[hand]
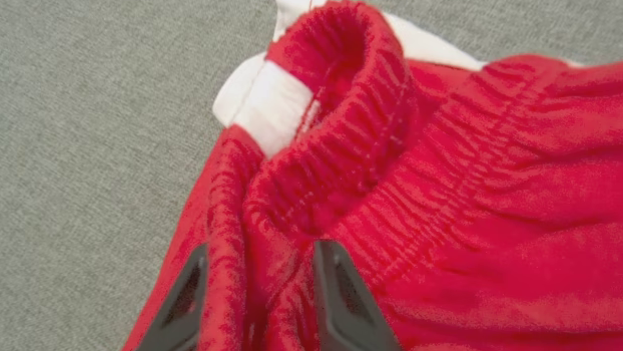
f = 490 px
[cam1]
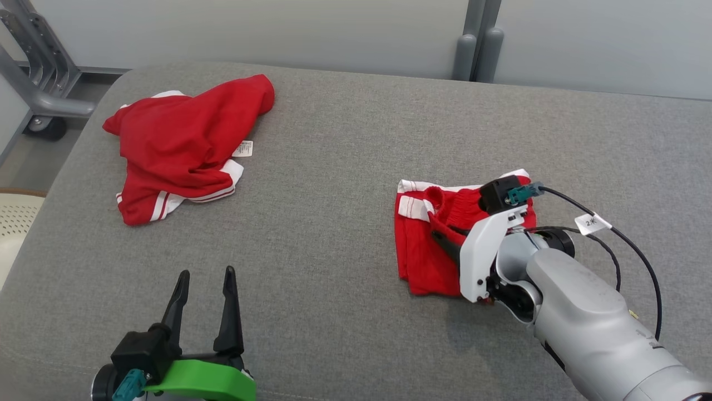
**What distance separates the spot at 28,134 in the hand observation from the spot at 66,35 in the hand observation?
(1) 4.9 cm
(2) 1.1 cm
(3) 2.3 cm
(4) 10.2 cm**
(1)

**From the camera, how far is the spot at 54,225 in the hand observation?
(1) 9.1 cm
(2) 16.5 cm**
(2)

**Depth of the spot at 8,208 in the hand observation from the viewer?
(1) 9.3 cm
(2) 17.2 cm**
(2)

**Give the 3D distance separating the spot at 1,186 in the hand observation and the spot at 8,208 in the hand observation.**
1.1 cm

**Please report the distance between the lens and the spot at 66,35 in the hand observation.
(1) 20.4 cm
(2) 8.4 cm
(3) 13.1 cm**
(1)

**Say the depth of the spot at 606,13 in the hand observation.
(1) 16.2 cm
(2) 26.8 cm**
(1)

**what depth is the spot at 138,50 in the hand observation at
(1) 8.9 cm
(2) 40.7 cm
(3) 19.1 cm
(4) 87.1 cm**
(3)

